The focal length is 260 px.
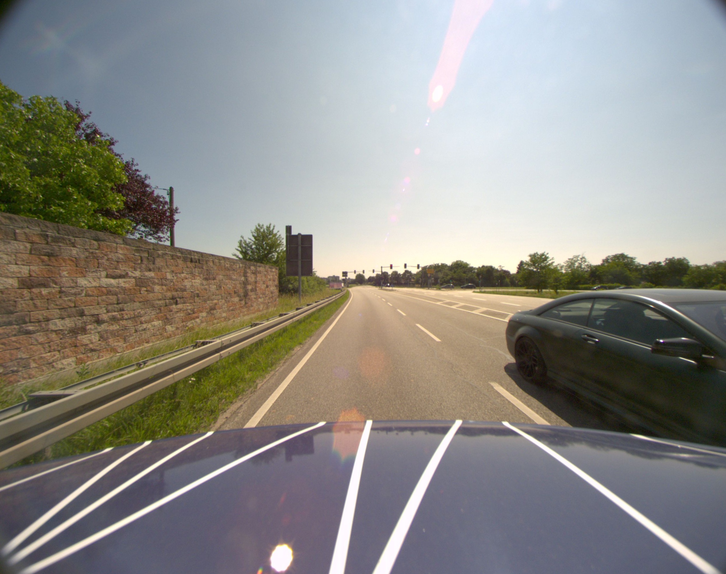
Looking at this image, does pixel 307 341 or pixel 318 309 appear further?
pixel 318 309

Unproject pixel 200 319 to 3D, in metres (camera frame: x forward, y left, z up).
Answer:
(7.50, 4.51, -0.92)

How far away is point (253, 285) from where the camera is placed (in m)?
11.2

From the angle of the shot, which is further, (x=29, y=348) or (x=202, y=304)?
(x=202, y=304)

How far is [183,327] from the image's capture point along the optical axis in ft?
22.3

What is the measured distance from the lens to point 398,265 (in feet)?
246

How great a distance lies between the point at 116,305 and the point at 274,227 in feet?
71.5

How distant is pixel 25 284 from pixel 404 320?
10595 millimetres

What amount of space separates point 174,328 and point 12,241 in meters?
3.37

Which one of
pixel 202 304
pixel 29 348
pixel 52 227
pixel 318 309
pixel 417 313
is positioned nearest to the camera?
pixel 29 348

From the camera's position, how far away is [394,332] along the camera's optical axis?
904 centimetres

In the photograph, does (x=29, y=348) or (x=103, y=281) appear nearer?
(x=29, y=348)

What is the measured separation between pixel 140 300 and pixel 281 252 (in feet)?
67.4

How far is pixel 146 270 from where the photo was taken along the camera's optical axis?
563 cm

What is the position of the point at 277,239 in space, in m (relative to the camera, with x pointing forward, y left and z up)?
(25.00, 7.95, 4.42)

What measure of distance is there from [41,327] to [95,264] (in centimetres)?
119

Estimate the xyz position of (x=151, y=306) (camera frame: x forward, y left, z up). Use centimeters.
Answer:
(571, 446, -40)

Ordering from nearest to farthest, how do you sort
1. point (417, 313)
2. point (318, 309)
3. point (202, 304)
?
point (202, 304)
point (318, 309)
point (417, 313)

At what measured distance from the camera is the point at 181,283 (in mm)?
6671

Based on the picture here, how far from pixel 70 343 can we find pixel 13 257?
1391 mm

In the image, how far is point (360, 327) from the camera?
34.1 ft

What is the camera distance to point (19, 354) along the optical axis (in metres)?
3.57

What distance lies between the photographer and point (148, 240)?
30.4ft
